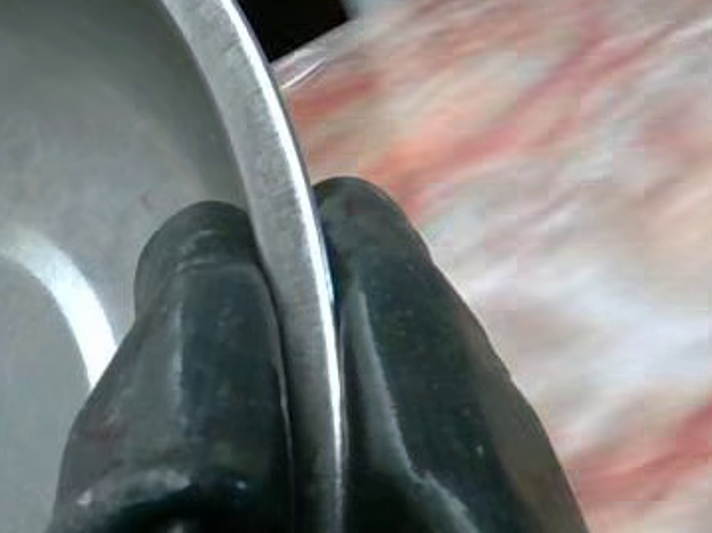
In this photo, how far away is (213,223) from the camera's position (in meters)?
0.08

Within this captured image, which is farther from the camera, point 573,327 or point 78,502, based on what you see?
point 573,327

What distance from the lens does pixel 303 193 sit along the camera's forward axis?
0.07 meters

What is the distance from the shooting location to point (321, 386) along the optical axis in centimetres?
6.5

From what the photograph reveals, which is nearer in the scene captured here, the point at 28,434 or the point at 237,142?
the point at 237,142

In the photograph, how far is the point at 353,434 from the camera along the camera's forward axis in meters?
0.06

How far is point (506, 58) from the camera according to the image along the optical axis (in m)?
0.59

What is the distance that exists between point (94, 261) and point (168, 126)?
25 millimetres

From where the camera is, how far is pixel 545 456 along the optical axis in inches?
2.51

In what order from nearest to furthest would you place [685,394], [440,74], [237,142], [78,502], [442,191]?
[78,502] → [237,142] → [685,394] → [442,191] → [440,74]

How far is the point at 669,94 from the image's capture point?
415 mm

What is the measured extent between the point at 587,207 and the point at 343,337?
0.30m

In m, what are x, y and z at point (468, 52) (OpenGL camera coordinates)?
(0.085, 0.165, -0.650)

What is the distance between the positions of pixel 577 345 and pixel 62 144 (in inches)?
7.66

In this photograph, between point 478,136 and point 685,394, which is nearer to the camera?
point 685,394

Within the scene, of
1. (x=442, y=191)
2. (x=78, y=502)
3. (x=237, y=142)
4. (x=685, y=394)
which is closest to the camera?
(x=78, y=502)

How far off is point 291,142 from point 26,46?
78 mm

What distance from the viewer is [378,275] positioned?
70mm

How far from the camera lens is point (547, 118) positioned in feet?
1.48

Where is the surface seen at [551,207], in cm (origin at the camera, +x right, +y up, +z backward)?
(8.4, 2.5, -36.3)

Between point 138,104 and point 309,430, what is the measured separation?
0.07 metres

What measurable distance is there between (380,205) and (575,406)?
18.5cm

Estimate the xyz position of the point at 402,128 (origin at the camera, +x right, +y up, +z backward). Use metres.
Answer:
(0.029, 0.090, -0.540)
